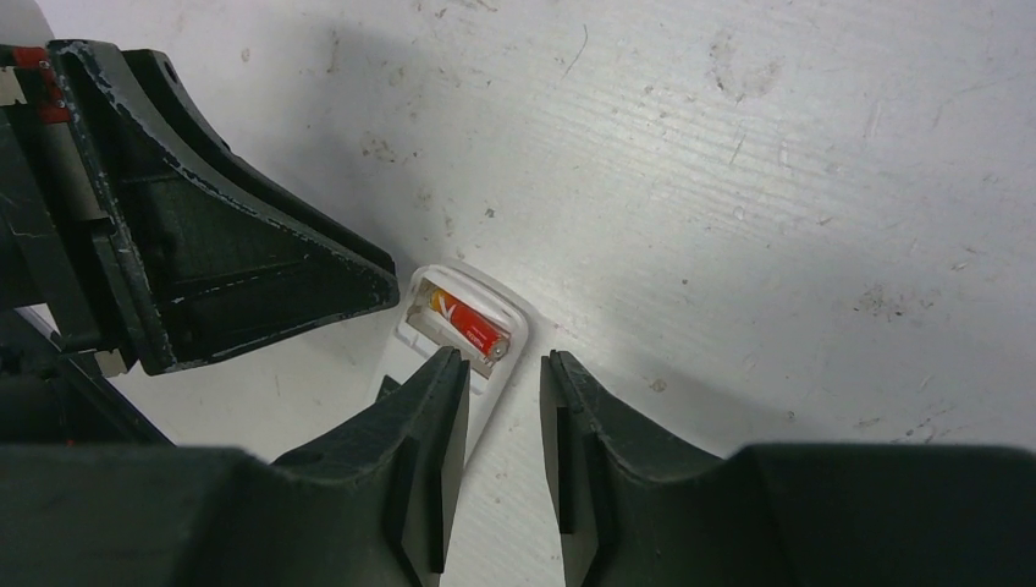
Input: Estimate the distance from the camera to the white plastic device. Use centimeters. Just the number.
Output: 22.2
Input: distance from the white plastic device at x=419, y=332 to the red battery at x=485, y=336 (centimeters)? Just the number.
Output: 3.8
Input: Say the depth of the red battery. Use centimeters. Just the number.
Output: 19.7
